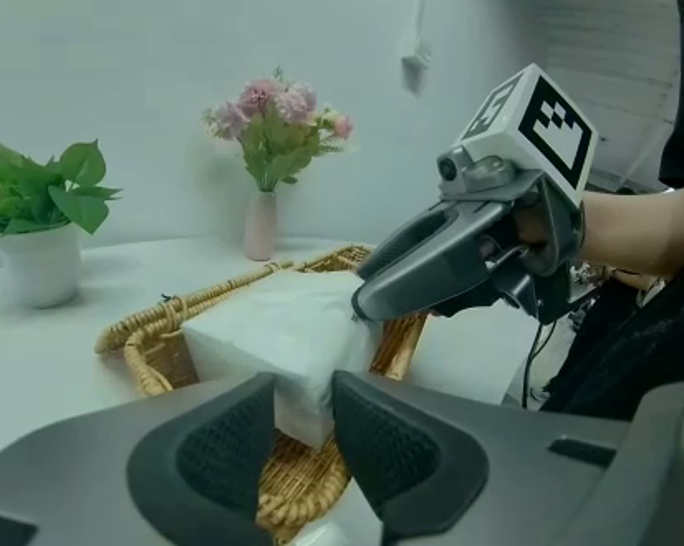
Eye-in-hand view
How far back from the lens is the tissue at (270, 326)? 115 mm
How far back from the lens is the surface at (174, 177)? 385 mm
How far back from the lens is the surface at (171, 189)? 390 mm
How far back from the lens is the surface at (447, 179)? 188 mm
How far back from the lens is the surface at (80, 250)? 208 mm
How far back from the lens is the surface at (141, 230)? 382 mm
